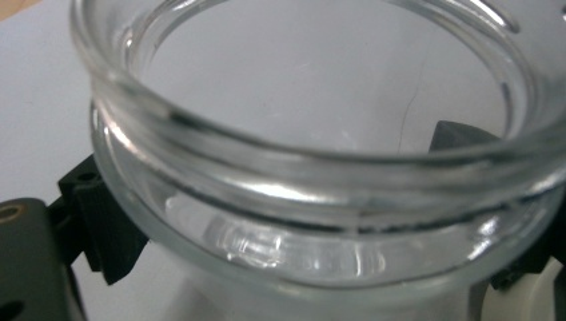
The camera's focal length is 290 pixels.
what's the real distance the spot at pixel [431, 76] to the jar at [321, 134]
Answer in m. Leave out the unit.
0.097
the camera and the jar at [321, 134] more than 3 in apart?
yes
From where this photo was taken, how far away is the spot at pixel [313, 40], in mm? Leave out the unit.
216
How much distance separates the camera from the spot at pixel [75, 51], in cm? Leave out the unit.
19.6
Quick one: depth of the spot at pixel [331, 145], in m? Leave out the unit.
0.160
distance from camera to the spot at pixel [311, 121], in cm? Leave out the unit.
17.0
